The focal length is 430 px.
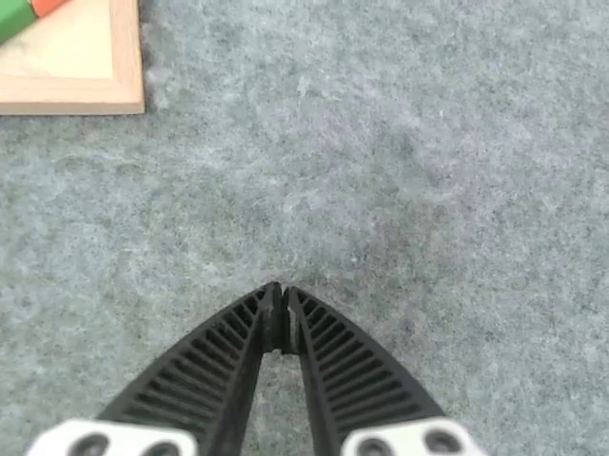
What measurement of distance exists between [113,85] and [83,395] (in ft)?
0.33

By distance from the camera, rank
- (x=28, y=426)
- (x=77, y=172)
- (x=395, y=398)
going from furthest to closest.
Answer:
(x=77, y=172), (x=28, y=426), (x=395, y=398)

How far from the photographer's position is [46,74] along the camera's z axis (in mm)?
144

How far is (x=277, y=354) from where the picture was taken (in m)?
0.14

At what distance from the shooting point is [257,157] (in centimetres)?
16.2

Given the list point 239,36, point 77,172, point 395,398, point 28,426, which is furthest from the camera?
point 239,36

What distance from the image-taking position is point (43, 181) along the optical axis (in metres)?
0.14

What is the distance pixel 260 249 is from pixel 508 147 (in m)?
0.13

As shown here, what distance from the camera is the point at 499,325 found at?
0.573ft

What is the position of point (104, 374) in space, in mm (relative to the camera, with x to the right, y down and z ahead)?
(-63, 44, 130)

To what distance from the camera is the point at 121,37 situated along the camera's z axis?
15.2cm

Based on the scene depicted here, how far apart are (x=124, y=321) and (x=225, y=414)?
0.07m

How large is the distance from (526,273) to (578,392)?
52 mm

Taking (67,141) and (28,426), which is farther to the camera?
(67,141)

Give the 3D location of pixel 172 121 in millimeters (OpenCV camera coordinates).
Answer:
(-51, -39, 157)

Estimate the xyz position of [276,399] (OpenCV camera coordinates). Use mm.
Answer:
(-12, 57, 142)

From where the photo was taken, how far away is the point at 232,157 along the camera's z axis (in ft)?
0.52

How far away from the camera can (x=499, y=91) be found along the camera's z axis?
0.21m

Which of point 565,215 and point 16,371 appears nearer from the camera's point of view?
point 16,371

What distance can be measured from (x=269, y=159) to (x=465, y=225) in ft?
0.28

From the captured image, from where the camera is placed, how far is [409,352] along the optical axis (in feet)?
0.53

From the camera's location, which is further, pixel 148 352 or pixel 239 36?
pixel 239 36

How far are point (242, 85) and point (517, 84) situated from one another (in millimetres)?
137
